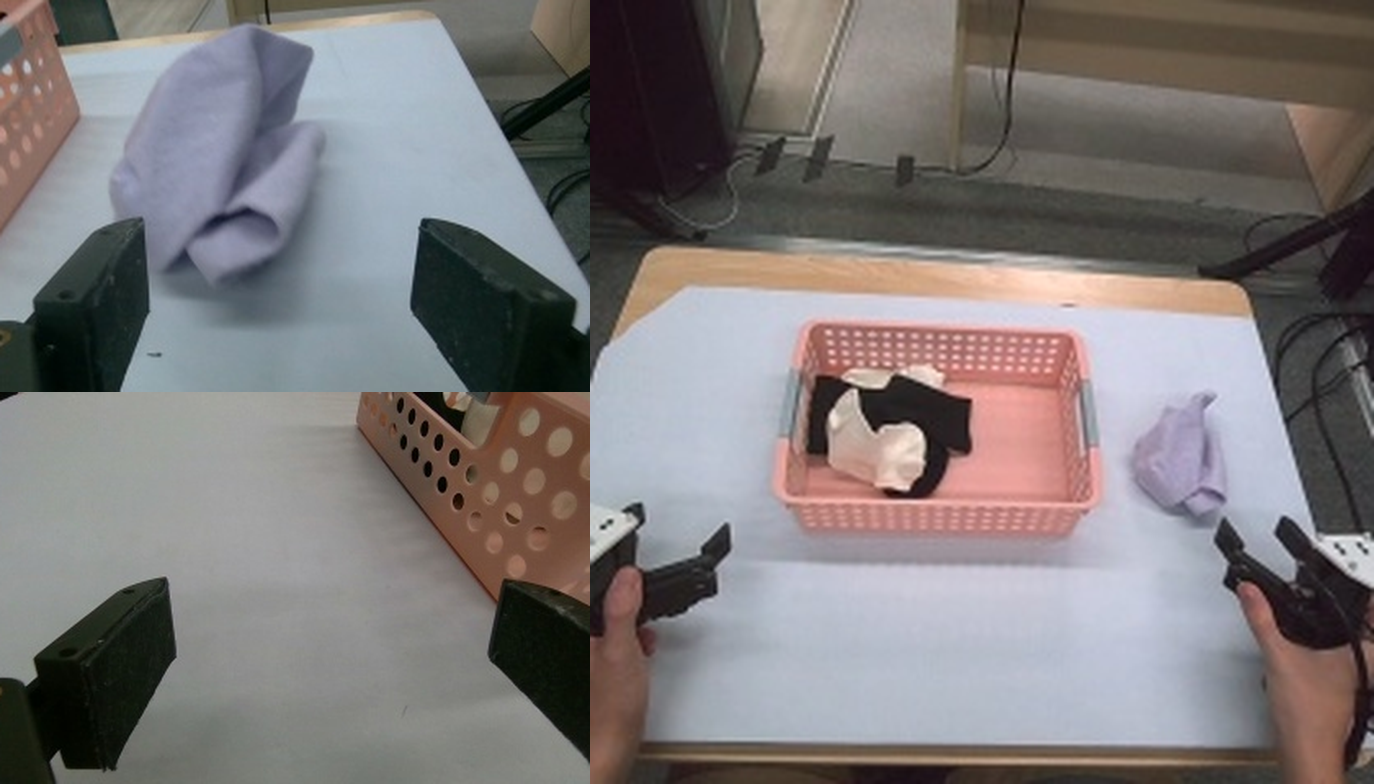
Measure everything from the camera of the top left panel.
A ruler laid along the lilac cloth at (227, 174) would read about 5.0 inches.
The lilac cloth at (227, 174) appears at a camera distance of 6.9 inches.
